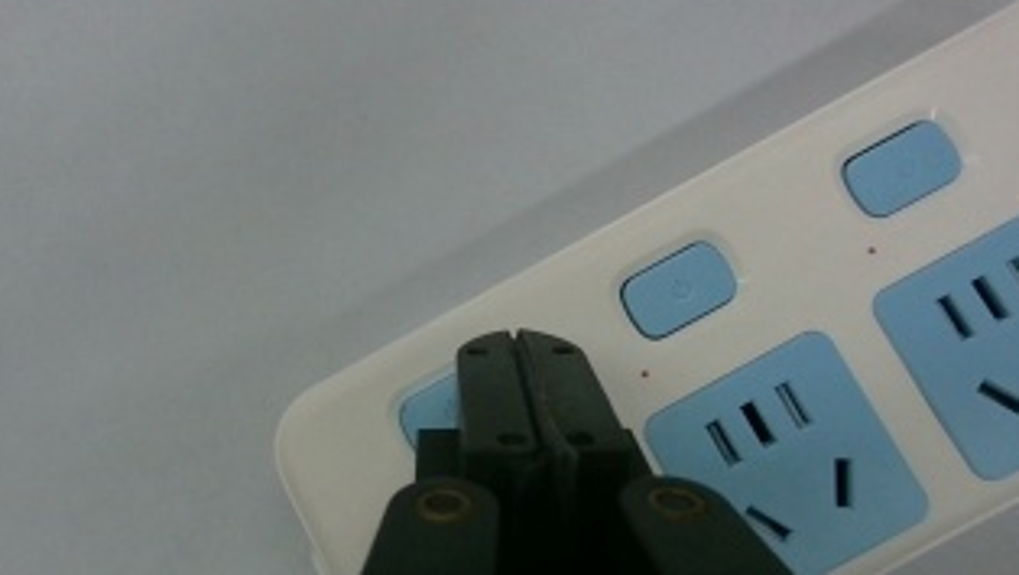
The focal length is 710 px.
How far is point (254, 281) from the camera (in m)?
0.159
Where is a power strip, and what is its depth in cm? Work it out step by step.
Pixel: (851, 316)
Endpoints: (681, 185), (888, 568)
Size in pixels = √((888 − 681)² + (568 − 185)²) = 435 px
Physical size ≈ 7.1 cm
Depth = focal length × physical size / size in pixels = 710 × 7.1 / 435 = 11.6 cm
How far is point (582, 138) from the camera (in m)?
0.155
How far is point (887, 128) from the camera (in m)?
0.120
